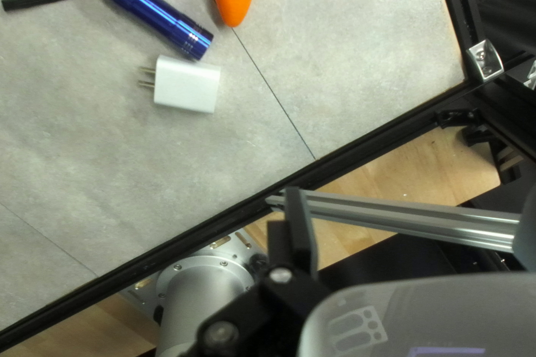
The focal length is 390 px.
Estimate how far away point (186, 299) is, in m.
0.425
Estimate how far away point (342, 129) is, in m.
0.387
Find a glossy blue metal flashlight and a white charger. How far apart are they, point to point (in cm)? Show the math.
Glossy blue metal flashlight: at (191, 38), depth ~ 30.9 cm
White charger: at (186, 79), depth ~ 32.2 cm
Gap in the image plane ~ 3.0 cm
Depth gap = 32.2 - 30.9 = 1.3 cm
Straight-line distance = sqrt(gap in the image plane**2 + depth gap**2) = sqrt(3.0**2 + 1.3**2) = 3.3 cm
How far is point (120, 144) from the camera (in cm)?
37.9
